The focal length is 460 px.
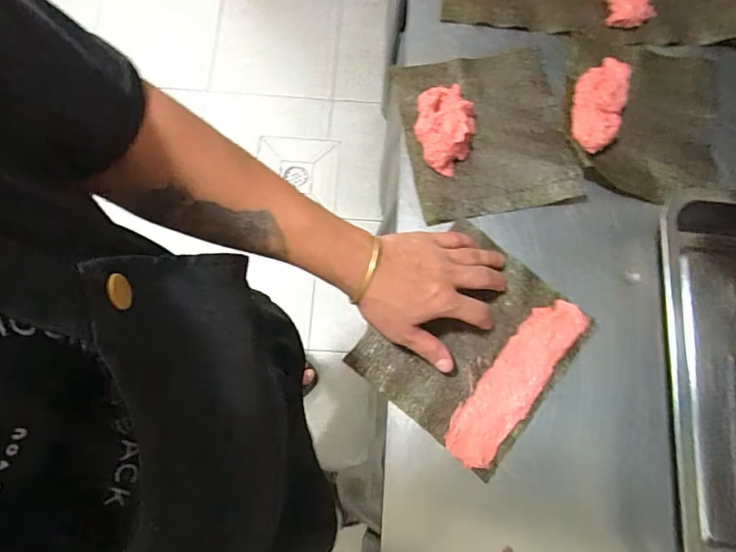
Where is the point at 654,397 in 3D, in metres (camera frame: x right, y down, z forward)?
(0.291, 0.123, 0.471)

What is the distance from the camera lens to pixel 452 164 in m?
0.53

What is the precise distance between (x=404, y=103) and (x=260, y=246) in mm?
278

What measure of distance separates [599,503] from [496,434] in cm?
12.7

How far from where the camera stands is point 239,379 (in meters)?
0.27

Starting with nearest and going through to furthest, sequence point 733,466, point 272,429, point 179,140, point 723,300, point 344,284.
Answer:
1. point 272,429
2. point 179,140
3. point 344,284
4. point 733,466
5. point 723,300

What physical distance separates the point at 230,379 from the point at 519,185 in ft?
1.31

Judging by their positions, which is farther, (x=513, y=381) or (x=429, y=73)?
(x=429, y=73)

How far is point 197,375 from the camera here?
24.7 centimetres

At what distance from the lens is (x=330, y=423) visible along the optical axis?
1.26 meters

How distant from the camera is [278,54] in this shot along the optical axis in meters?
1.58

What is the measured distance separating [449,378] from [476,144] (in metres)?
0.27

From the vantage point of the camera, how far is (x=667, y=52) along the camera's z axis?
22.82 inches

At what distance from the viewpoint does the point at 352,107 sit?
1481 mm

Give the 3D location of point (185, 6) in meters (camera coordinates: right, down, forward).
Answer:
(-0.632, -0.931, 1.602)

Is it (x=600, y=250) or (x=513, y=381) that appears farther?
(x=600, y=250)

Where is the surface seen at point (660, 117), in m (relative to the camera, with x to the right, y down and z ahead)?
(0.352, -0.190, 0.556)

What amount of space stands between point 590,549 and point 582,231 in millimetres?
329

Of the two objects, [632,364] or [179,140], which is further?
[632,364]

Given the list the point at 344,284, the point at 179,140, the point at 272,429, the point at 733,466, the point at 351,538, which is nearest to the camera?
the point at 272,429

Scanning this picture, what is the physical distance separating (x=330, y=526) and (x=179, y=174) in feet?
1.76

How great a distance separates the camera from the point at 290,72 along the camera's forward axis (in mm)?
1599

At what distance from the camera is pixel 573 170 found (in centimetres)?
52.0
